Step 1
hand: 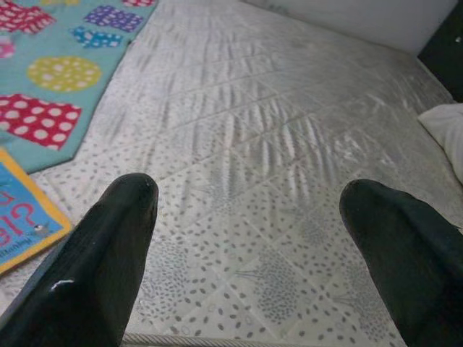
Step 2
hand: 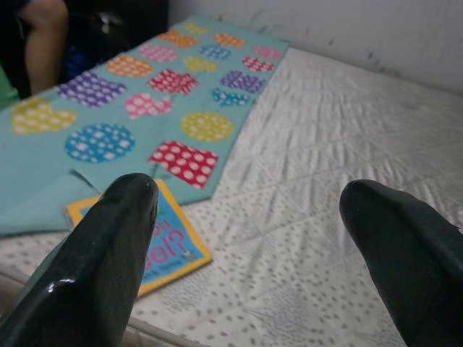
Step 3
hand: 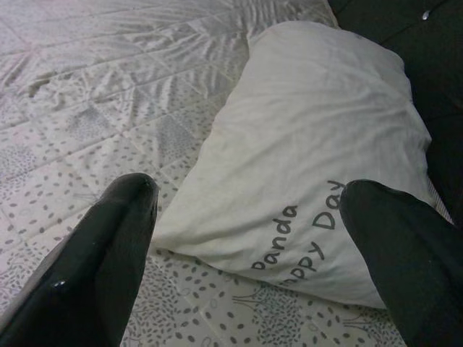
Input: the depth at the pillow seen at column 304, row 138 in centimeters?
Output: About 35.6 centimeters
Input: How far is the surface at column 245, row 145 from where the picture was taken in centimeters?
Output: About 36.2 centimeters
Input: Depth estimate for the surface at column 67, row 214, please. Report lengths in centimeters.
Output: About 39.0 centimeters
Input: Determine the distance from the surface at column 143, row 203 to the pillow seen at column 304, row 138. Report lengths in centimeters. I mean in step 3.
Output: About 29.7 centimeters
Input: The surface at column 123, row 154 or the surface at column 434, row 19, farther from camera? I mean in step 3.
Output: The surface at column 434, row 19
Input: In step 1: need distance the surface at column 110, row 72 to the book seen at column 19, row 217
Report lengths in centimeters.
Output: About 37.6 centimeters
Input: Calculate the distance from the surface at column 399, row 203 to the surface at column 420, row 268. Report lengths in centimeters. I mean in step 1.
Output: About 1.7 centimeters
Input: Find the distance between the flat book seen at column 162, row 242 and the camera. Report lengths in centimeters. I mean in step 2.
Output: About 44.0 centimeters
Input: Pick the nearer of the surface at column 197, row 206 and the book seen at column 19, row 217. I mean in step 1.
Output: The book seen at column 19, row 217
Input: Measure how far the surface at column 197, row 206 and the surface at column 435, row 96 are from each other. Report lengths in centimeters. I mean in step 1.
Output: About 116.3 centimeters
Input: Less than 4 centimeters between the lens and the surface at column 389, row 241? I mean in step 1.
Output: No
